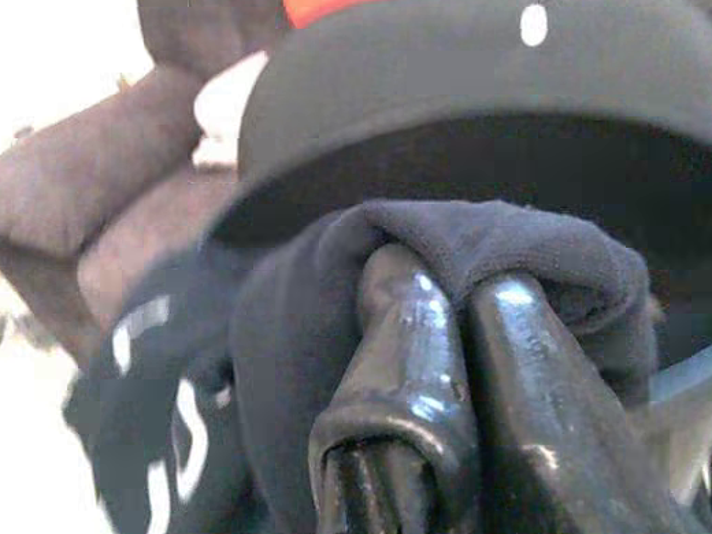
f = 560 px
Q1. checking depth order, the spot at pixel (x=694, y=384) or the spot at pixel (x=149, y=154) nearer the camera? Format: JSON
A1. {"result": "spot at pixel (x=694, y=384)"}

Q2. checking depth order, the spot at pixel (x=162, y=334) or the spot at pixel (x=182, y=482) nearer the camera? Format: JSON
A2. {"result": "spot at pixel (x=182, y=482)"}

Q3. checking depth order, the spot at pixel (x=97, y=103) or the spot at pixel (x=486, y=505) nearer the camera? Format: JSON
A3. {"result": "spot at pixel (x=486, y=505)"}

